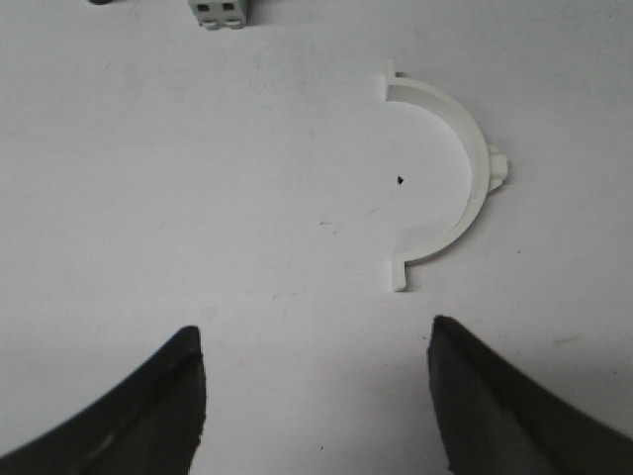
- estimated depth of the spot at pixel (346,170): 328 mm.
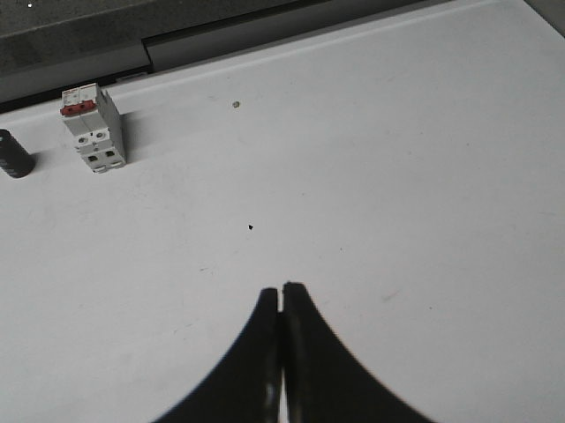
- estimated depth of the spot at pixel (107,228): 421 mm.
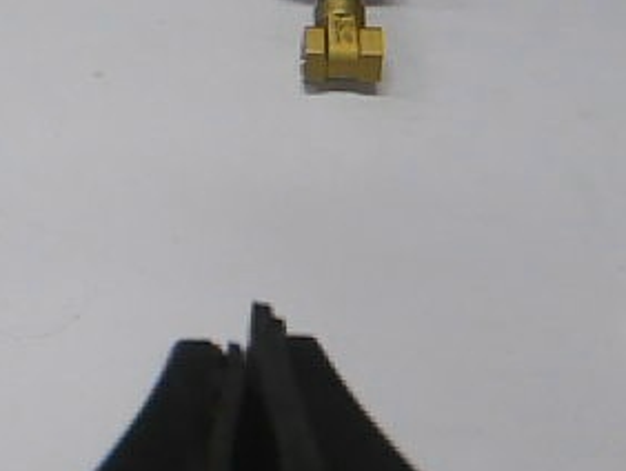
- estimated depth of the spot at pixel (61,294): 401 mm.
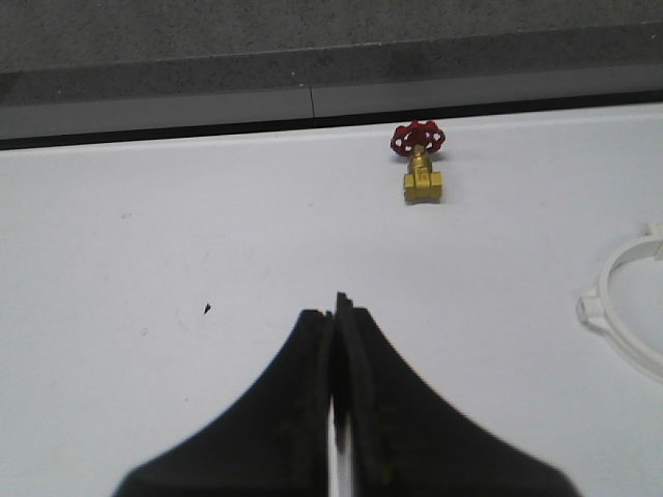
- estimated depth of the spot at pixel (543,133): 520 mm.
